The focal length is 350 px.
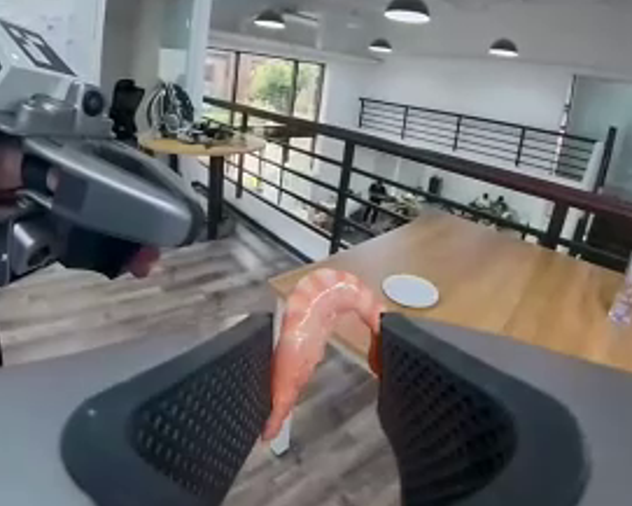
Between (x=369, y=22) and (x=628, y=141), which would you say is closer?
(x=628, y=141)

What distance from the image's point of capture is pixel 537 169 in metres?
5.03

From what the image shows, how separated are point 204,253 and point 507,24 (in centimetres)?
562.2

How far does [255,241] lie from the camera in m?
2.34

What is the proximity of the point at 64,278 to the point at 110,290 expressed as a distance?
0.28 meters

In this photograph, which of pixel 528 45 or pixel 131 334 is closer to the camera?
pixel 131 334

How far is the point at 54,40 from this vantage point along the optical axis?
182.4 cm

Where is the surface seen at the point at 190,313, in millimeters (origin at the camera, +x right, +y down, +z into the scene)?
(-576, 294, 1639)

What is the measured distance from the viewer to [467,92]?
5414mm

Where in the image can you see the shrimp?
(304, 343)

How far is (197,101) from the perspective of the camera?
2731 millimetres

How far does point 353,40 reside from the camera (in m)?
5.29

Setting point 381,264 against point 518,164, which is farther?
point 518,164

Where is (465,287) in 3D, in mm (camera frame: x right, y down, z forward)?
(394, 105, 925)

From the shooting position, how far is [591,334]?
0.77m

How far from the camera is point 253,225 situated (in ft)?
8.25

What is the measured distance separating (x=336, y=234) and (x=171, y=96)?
4.306 ft

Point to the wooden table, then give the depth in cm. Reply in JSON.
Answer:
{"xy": [560, 304], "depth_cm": 87.3}

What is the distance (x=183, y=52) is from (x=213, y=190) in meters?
1.45
